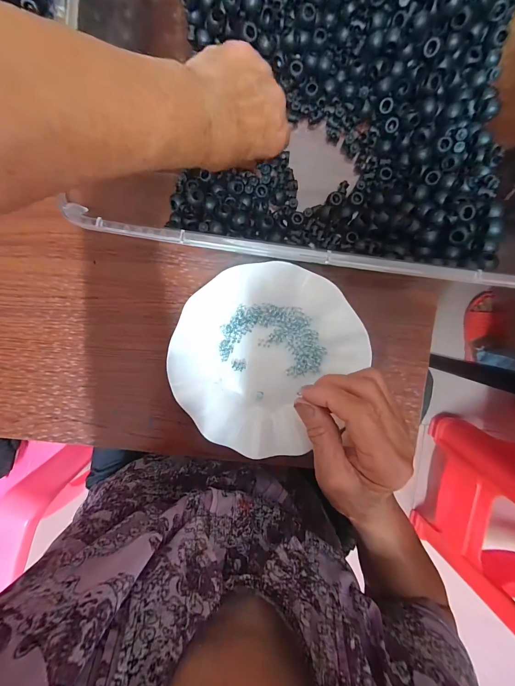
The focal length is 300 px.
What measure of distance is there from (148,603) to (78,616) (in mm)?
49

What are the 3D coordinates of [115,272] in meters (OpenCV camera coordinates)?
(-0.146, -0.073, 0.308)

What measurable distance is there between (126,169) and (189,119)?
47 mm

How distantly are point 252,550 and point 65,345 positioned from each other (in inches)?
10.71

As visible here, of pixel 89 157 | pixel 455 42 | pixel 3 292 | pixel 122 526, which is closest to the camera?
pixel 89 157

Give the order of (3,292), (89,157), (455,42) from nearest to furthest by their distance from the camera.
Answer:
(89,157)
(455,42)
(3,292)

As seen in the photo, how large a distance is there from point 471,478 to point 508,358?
288 millimetres

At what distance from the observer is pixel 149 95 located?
142 mm

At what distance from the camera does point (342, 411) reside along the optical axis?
0.637 feet

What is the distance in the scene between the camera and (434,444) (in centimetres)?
81.4

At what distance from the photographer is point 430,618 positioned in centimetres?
25.9

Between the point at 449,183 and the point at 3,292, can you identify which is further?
the point at 3,292

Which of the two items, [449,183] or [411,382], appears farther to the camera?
[411,382]

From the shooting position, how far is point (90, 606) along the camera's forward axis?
14.0cm

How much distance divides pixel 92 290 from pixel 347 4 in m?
0.336

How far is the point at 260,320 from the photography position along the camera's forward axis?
0.970ft

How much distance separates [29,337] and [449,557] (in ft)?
3.150

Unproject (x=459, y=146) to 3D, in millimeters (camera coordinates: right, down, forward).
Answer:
(169, -164, 249)

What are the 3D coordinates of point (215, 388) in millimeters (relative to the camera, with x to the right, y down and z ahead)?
(-42, 46, 300)

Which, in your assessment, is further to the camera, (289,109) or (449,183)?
(289,109)

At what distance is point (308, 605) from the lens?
0.679 feet

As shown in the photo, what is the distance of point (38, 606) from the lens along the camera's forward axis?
0.140m

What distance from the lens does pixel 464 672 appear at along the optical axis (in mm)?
229
